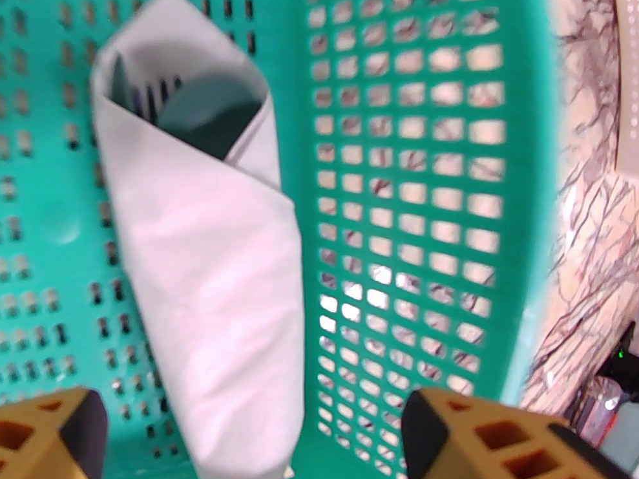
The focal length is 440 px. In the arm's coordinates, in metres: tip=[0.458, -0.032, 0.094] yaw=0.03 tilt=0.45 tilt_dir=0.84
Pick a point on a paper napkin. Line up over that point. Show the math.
Paper napkin: at (203, 272)
Where the gripper would land: (179, 307)
Error right in the image ≈ 0.008 m
Error up in the image ≈ 0.013 m
Image right, in the arm's axes = (cos(yaw), sin(yaw)) = (cos(0.03), sin(0.03)) = (1.000, 0.030)
Image up, in the arm's axes = (-sin(yaw), cos(yaw)) = (-0.030, 1.000)
Move = error right × image right + error up × image up = 0.008 × (1.000, 0.030) + 0.013 × (-0.030, 1.000) = (0.008, 0.013) m
Goal = tip + move = (0.458, -0.032) + (0.008, 0.013) = (0.466, -0.019) m
Length of the move = √(0.008² + 0.013²) = 0.015 m
Lined up to begin with (within 0.02 m)? 0.015 < 0.02, so yes
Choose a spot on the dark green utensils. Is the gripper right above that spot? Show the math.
Dark green utensils: at (206, 110)
Where the gripper would land: (179, 307)
Error right in the image ≈ 0.012 m
Error up in the image ≈ 0.068 m
Image right, in the arm's axes = (cos(yaw), sin(yaw)) = (cos(0.03), sin(0.03)) = (1.000, 0.030)
Image up, in the arm's axes = (-sin(yaw), cos(yaw)) = (-0.030, 1.000)
Move = error right × image right + error up × image up = 0.012 × (1.000, 0.030) + 0.068 × (-0.030, 1.000) = (0.010, 0.068) m
Goal = tip + move = (0.458, -0.032) + (0.010, 0.068) = (0.468, 0.036) m
Length of the move = √(0.010² + 0.068²) = 0.069 m
Lined up (within 0.02 m)? 0.069 ≥ 0.02, so no
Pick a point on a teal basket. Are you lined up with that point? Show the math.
Teal basket: at (416, 78)
Where the gripper would land: (179, 307)
Error right in the image ≈ 0.064 m
Error up in the image ≈ 0.078 m
Image right, in the arm's axes = (cos(yaw), sin(yaw)) = (cos(0.03), sin(0.03)) = (1.000, 0.030)
Image up, in the arm's axes = (-sin(yaw), cos(yaw)) = (-0.030, 1.000)
Move = error right × image right + error up × image up = 0.064 × (1.000, 0.030) + 0.078 × (-0.030, 1.000) = (0.062, 0.080) m
Goal = tip + move = (0.458, -0.032) + (0.062, 0.080) = (0.520, 0.048) m
Length of the move = √(0.062² + 0.080²) = 0.101 m
Lined up (within 0.02 m)? 0.101 ≥ 0.02, so no
